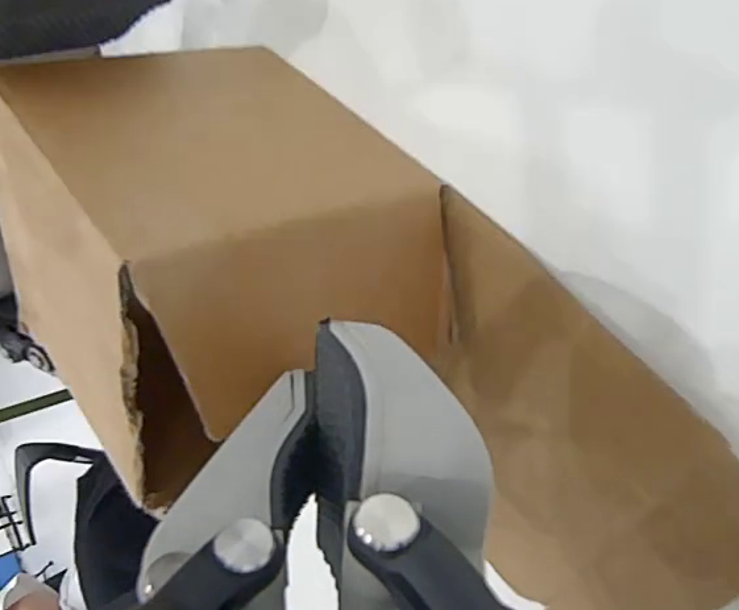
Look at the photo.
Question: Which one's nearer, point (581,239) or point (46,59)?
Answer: point (581,239)

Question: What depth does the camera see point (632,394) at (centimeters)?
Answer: 12.4

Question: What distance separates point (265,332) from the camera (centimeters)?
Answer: 12.8

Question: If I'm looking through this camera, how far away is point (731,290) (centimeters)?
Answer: 10.8

